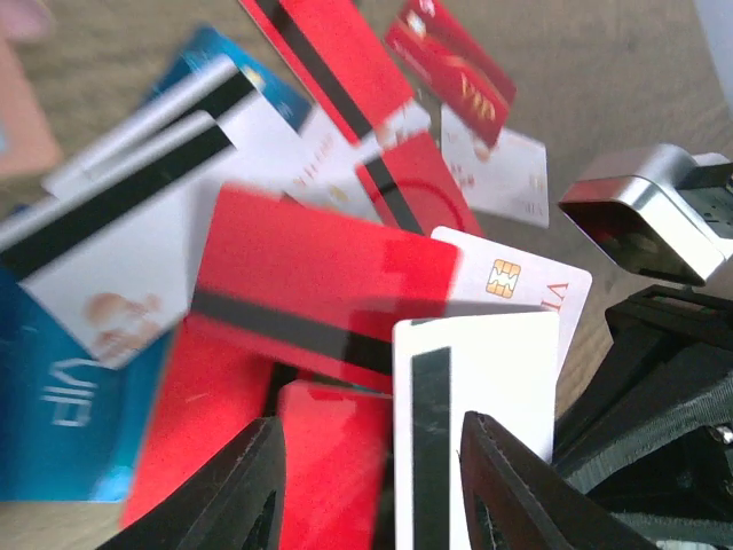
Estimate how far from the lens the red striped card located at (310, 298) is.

15.1 cm

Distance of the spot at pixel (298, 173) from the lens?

19.0 cm

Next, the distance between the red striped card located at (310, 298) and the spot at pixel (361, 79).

12.2 cm

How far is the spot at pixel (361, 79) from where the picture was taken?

21.6 cm

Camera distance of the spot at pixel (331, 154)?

20.1 cm

